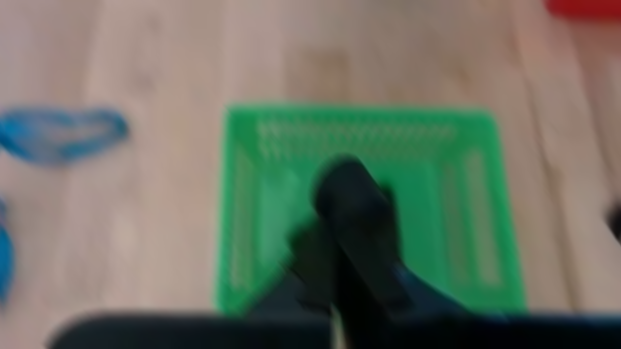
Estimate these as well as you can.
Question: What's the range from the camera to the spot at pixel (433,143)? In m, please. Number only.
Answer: 0.227

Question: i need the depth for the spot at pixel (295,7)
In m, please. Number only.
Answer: 0.283

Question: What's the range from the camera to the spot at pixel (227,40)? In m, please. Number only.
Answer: 0.269

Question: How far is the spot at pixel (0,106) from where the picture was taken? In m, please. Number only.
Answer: 0.238

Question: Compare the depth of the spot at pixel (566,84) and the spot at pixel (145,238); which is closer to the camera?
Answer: spot at pixel (145,238)

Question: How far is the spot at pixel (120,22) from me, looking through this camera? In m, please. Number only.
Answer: 0.265

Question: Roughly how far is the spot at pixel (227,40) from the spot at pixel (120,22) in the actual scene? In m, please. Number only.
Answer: 0.082

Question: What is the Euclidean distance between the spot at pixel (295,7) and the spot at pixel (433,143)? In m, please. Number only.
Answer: 0.154

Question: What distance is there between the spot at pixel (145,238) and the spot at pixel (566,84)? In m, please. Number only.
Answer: 0.329

